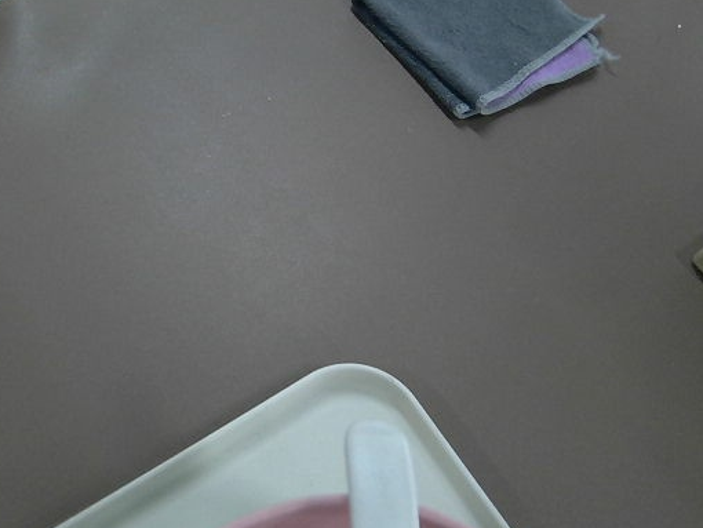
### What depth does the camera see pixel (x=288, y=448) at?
Roughly 27.7 cm.

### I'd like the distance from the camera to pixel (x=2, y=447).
Roughly 26.4 cm.

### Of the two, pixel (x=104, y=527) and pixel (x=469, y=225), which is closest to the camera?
Pixel (x=104, y=527).

